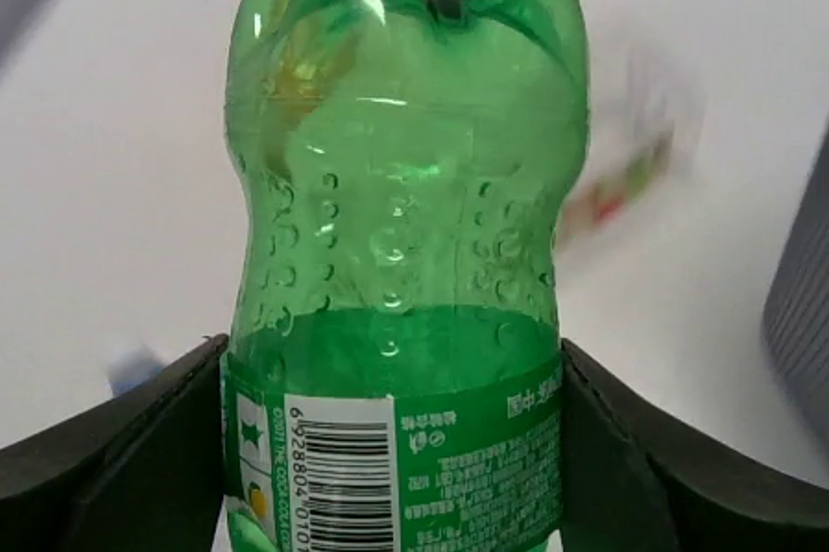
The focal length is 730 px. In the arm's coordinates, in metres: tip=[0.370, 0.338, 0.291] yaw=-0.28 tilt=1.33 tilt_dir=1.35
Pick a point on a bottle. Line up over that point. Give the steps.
Bottle: at (408, 117)
Where the gripper would land: (392, 355)
Offset right in the picture ~ 0.017 m
Offset up in the picture ~ 0.013 m
Picture right, in the arm's axes = (cos(yaw), sin(yaw)) = (cos(-0.28), sin(-0.28)) = (0.961, -0.276)
Picture up, in the arm's axes = (-sin(yaw), cos(yaw)) = (0.276, 0.961)
Move = offset right * picture right + offset up * picture up = 0.017 * (0.961, -0.276) + 0.013 * (0.276, 0.961) = (0.020, 0.008) m
Target = tip + move = (0.370, 0.338) + (0.020, 0.008) = (0.390, 0.346) m
Length of the move = sqrt(0.020**2 + 0.008**2) = 0.022 m
Lined up to begin with (within 0.02 m)? 0.022 >= 0.02, so no
